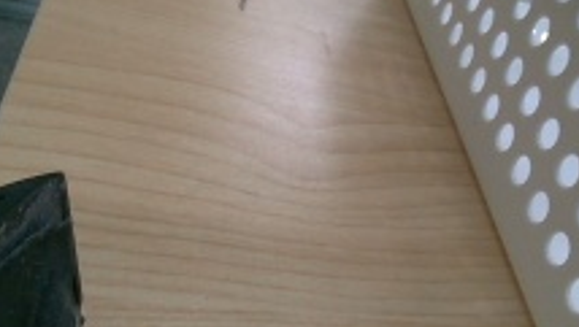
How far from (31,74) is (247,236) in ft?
0.271

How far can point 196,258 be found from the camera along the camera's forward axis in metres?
0.149

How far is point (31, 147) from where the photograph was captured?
15.9 cm

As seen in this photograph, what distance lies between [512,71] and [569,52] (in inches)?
1.10

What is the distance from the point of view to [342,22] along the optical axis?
0.257 m

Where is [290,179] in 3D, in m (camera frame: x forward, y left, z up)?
(0.179, -0.001, -0.005)

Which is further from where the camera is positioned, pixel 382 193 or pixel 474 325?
pixel 382 193

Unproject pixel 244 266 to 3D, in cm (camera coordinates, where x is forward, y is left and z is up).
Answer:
(15.2, 1.1, -2.7)

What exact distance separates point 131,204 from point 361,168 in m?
0.075

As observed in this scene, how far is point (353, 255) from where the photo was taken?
6.48 inches

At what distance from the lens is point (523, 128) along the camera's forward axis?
0.589 ft

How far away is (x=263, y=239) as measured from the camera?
0.160 m

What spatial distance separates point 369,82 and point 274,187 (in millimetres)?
76

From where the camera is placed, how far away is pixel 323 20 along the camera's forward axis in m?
0.253

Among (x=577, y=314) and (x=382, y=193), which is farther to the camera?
(x=382, y=193)

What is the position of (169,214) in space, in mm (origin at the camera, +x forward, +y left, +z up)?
(156, 32, -14)

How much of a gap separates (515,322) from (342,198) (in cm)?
6.2

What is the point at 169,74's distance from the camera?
19.7cm

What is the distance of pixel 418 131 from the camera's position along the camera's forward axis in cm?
21.6

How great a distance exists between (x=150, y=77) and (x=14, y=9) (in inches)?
46.34

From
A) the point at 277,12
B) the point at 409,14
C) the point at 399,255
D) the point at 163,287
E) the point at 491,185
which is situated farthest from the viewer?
the point at 409,14

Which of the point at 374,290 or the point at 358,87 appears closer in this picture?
the point at 374,290

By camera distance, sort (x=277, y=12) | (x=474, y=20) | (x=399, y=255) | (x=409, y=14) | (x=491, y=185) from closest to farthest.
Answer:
(x=399, y=255) → (x=491, y=185) → (x=474, y=20) → (x=277, y=12) → (x=409, y=14)
